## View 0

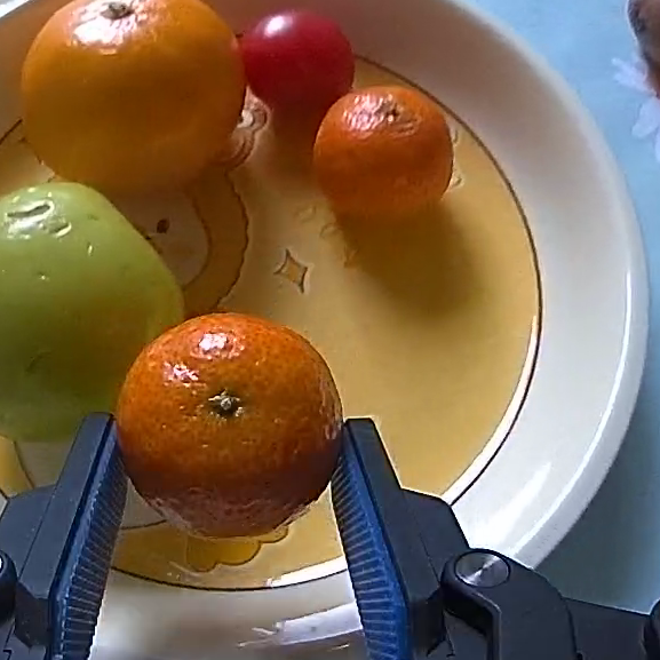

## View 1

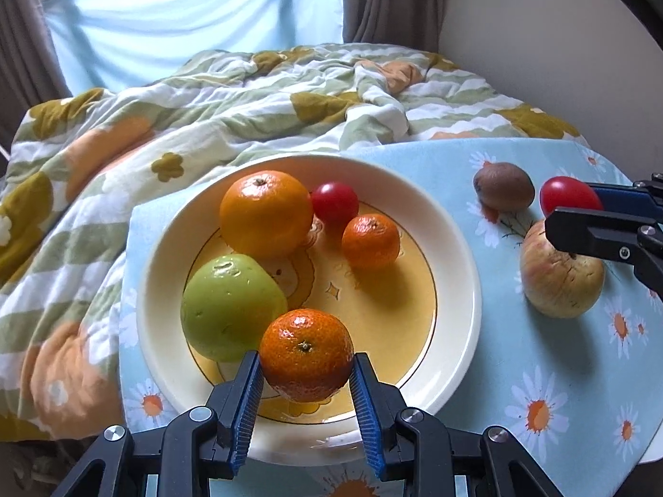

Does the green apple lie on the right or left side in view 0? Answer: Left.
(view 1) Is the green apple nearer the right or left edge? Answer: Left.
